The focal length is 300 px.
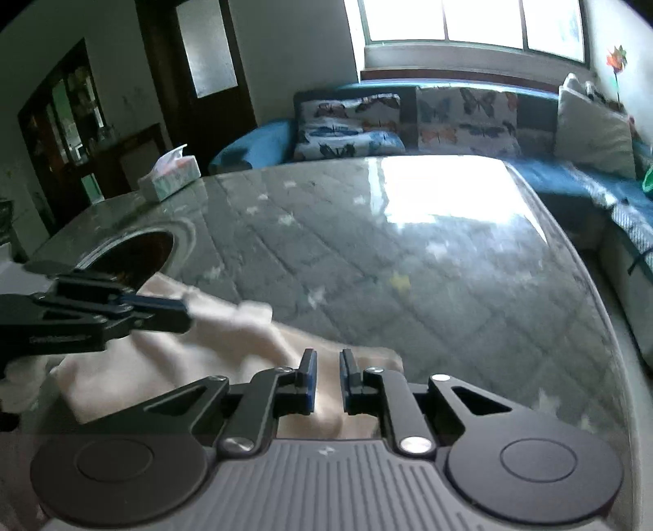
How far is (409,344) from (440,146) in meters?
1.582

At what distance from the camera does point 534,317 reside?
20.3cm

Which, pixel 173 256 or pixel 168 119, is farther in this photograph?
pixel 168 119

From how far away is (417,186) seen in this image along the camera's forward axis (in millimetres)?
404

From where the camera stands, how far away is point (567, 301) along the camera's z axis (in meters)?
0.206

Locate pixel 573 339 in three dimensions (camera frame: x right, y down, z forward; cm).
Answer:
(19.4, 4.4, 17.7)

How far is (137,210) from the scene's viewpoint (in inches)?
22.13

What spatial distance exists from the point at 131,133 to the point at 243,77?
4.207 ft

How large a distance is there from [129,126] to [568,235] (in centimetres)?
336.6

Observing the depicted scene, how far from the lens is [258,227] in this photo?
15.12 inches

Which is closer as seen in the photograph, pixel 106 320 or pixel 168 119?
pixel 106 320

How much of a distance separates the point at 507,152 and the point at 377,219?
1521 millimetres

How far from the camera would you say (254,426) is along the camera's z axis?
0.064m

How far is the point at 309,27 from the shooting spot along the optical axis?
140.8cm

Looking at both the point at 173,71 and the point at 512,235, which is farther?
the point at 173,71

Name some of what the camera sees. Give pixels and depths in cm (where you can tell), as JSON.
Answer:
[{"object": "counter", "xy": [408, 253], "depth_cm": 29.1}, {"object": "cream garment", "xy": [171, 367]}]

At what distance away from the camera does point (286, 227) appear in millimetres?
369

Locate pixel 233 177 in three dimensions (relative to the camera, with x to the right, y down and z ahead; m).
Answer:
(-0.189, -0.214, 0.570)
